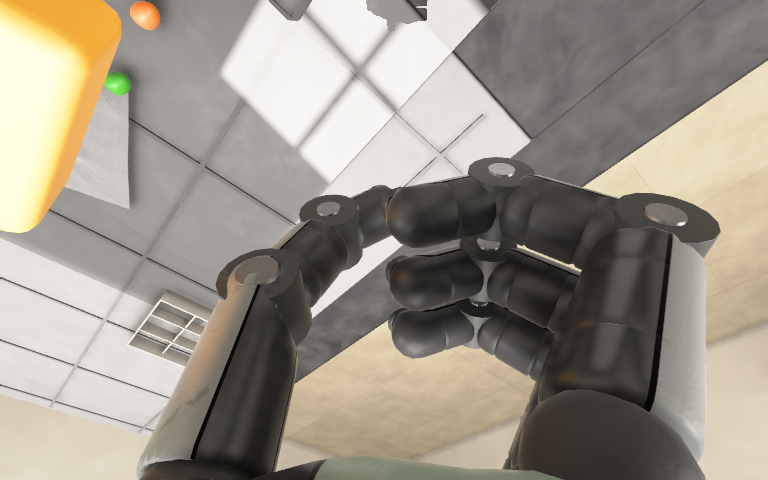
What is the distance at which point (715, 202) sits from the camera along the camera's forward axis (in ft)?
4.482

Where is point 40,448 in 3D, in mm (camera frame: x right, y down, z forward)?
(-1832, 1112, 1902)

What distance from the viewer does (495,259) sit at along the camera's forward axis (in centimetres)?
9.7

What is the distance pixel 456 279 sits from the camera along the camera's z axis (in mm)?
97

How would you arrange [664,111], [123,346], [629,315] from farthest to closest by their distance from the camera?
1. [123,346]
2. [664,111]
3. [629,315]

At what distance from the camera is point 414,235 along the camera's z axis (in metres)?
0.082

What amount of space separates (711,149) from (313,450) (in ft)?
10.328

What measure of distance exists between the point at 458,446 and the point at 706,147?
2.509 meters

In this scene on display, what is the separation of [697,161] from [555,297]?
5.284 feet

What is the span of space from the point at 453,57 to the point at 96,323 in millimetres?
786

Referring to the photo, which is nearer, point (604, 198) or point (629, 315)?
point (629, 315)

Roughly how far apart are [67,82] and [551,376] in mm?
155

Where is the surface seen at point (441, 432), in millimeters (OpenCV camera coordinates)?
(435, 1457, 2699)

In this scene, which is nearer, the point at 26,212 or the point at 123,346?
the point at 26,212

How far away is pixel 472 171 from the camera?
88mm

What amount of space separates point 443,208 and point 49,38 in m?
0.126

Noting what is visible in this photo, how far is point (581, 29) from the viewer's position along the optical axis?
1.190ft

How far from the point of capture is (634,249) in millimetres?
62

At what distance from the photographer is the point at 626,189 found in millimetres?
1337

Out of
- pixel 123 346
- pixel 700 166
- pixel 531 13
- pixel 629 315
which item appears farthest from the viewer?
pixel 700 166

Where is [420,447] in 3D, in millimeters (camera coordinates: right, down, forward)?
(295, 1678, 2884)

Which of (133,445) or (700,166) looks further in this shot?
(133,445)

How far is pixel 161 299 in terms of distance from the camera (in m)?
0.605
